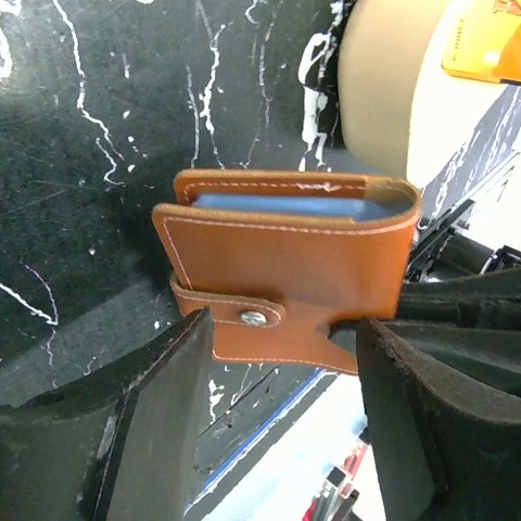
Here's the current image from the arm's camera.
If the gripper must move away from the orange card seen at (497,39), should it shift left or right in this view? Return JSON.
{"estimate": "left"}
Would shoving the orange card seen at (497,39) leftward bring it closer to the middle of the picture? Return JSON.
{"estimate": "yes"}
